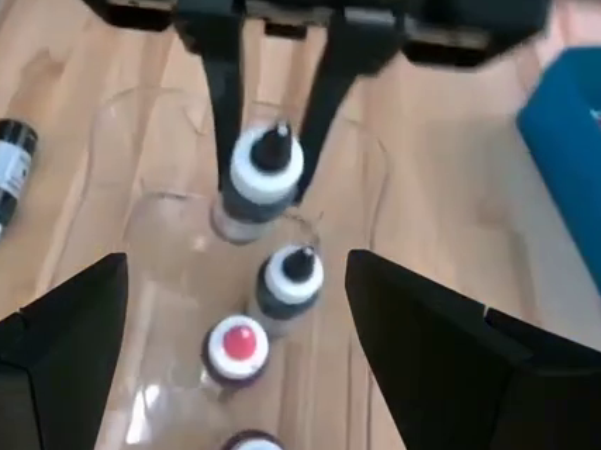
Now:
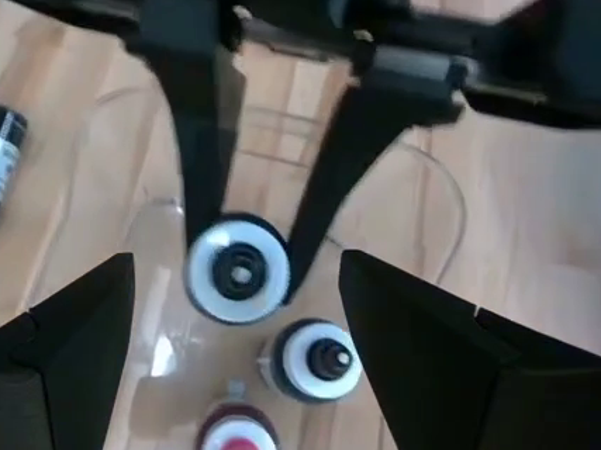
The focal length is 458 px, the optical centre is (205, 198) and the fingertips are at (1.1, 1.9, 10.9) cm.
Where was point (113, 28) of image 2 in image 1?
[145, 24]
